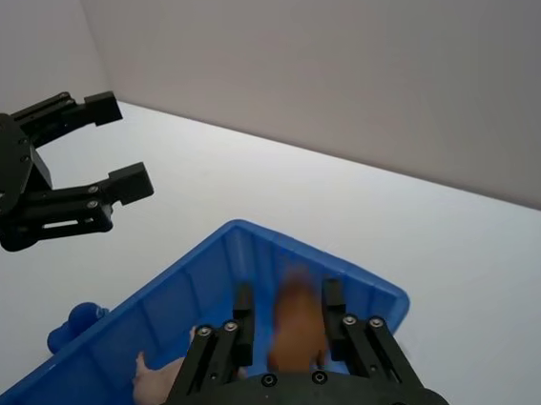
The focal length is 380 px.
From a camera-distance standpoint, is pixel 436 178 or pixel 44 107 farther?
pixel 436 178

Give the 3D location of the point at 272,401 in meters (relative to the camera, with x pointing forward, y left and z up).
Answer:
(0.104, -0.001, -0.055)

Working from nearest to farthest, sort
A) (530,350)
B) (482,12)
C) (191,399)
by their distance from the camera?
(191,399), (530,350), (482,12)

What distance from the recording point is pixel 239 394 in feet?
0.353

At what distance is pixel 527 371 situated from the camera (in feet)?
0.963

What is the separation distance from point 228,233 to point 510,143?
0.349 metres

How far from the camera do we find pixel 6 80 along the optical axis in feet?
2.359

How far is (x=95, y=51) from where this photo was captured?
828mm

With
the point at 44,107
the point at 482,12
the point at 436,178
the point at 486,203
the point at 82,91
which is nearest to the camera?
the point at 44,107

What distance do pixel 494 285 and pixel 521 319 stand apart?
41mm

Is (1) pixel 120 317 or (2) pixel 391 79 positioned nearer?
(1) pixel 120 317

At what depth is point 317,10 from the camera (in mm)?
492

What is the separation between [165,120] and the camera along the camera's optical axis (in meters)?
0.748

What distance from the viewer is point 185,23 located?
2.093 ft

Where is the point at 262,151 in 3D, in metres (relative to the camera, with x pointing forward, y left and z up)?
(0.619, 0.012, 0.085)

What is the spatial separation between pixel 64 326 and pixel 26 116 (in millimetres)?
196

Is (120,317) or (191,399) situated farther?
(120,317)

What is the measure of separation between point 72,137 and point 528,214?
76.3 centimetres

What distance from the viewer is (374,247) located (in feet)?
1.390

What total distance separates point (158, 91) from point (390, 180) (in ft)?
1.699

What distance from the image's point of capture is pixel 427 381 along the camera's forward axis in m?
0.294

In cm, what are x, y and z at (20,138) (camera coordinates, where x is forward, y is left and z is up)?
(21.1, 14.0, 3.6)

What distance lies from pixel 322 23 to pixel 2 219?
0.450 m
